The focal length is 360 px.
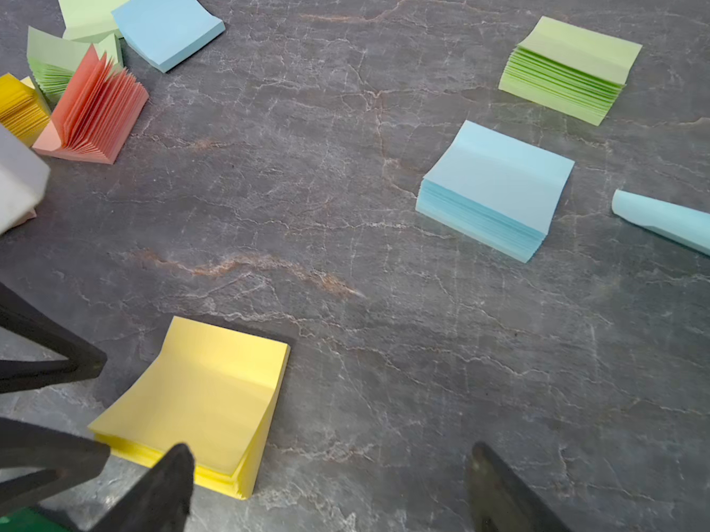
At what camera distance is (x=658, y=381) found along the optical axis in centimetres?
20.3

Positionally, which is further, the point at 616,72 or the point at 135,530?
the point at 616,72

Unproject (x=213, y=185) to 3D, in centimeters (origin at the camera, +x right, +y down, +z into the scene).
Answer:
(-11.2, -5.9, 27.2)

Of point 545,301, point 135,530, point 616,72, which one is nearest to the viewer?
point 135,530

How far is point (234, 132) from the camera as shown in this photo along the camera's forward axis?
0.294 meters

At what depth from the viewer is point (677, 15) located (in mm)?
319

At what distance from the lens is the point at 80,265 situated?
0.249 meters

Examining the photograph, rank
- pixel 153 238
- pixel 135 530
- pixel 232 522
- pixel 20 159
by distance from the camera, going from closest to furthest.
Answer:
pixel 135 530 → pixel 20 159 → pixel 232 522 → pixel 153 238

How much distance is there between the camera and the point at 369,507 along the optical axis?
0.183m

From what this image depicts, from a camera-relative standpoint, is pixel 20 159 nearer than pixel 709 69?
Yes

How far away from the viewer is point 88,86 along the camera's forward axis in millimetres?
267

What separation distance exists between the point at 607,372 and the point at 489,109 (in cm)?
19.0

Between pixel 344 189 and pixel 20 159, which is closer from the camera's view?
pixel 20 159

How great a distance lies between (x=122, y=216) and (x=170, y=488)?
247 mm

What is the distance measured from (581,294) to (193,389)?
233 millimetres

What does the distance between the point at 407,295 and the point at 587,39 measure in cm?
24.9

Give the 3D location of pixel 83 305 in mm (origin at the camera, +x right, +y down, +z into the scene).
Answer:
(-191, 26, 235)

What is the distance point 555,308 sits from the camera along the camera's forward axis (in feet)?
0.727

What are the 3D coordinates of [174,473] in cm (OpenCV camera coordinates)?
(-4.4, 4.6, 8.2)

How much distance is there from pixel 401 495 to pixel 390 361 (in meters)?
0.063

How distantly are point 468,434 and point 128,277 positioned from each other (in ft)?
0.787

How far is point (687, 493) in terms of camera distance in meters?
0.183

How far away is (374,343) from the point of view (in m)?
0.217
